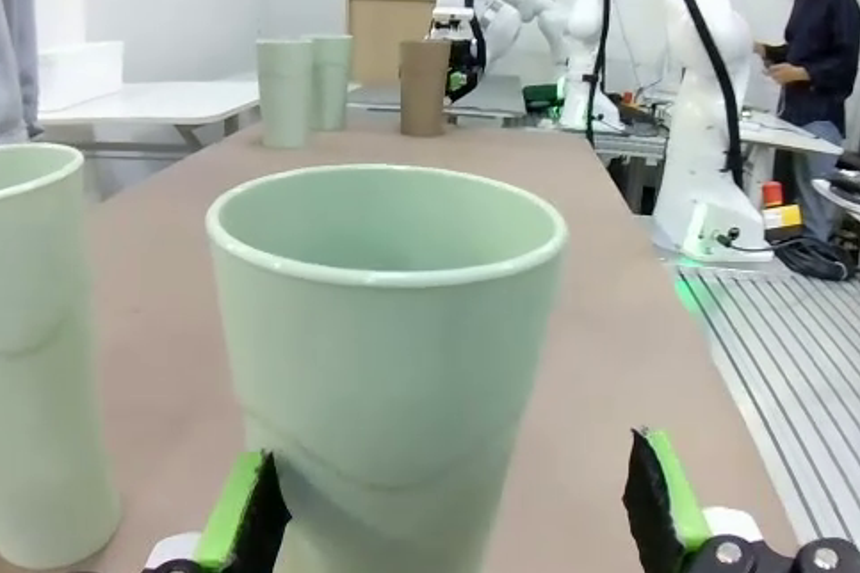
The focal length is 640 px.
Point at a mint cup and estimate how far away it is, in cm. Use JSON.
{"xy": [381, 394], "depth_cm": 13.1}
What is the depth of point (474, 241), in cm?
18.9
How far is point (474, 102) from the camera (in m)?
2.128
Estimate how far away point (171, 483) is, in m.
0.284
